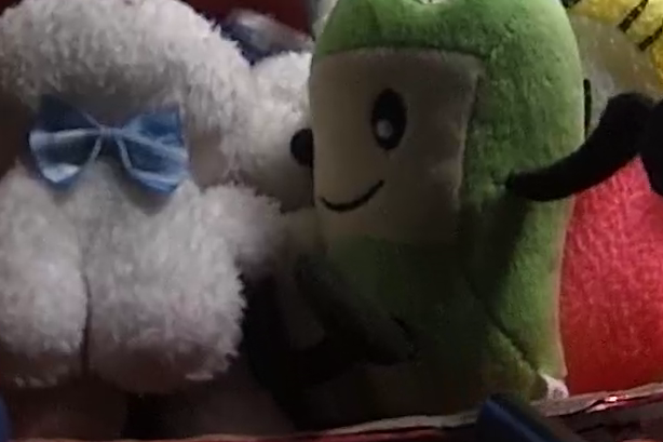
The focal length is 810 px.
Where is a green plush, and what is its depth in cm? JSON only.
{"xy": [444, 75], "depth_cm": 17.7}
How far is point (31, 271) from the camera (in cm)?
17.3
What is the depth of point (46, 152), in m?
0.192
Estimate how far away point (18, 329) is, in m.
0.166
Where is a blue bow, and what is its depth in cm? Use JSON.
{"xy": [66, 138], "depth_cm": 19.2}
